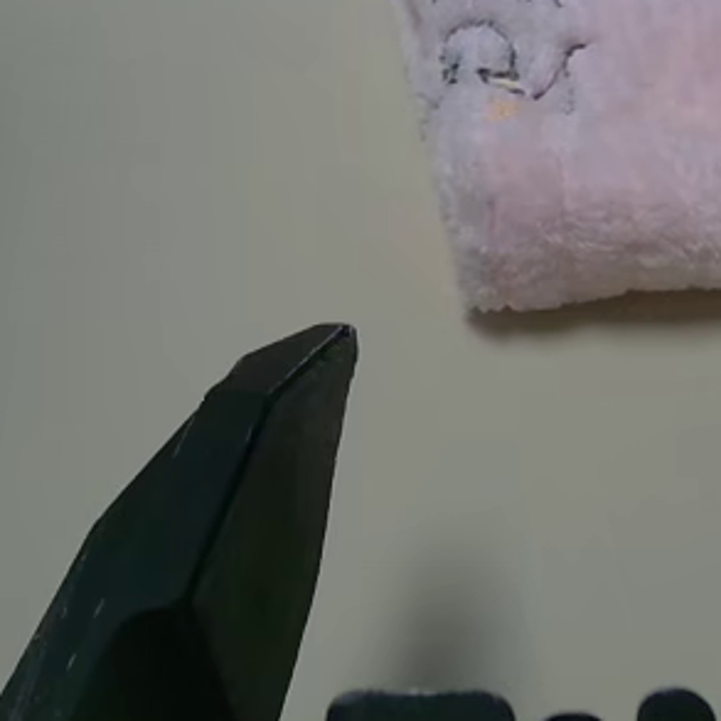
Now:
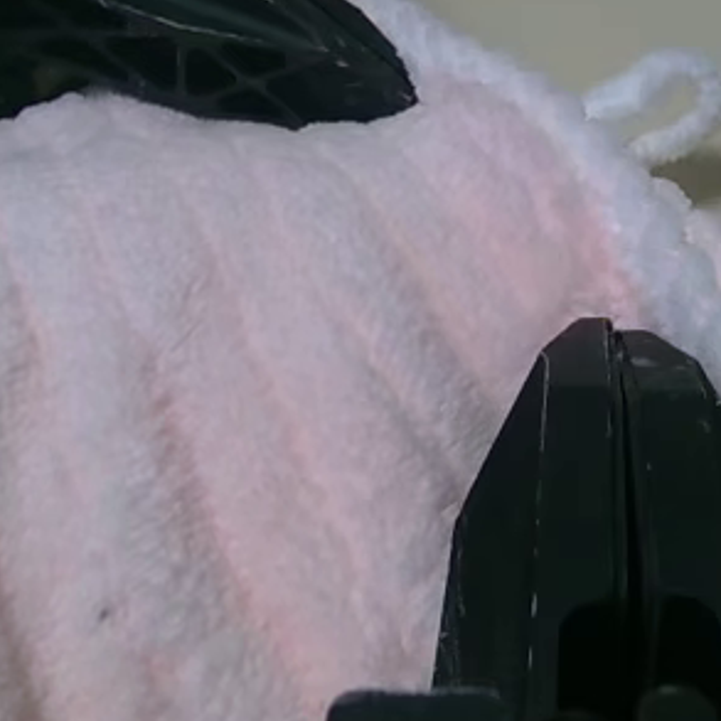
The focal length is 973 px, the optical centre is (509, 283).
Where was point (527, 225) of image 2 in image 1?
out of view
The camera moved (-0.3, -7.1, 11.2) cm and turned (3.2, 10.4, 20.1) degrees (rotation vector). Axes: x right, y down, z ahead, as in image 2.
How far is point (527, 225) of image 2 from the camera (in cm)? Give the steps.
Same point in image 1: out of view, so can't triangulate
Depth ~ 13.8 cm
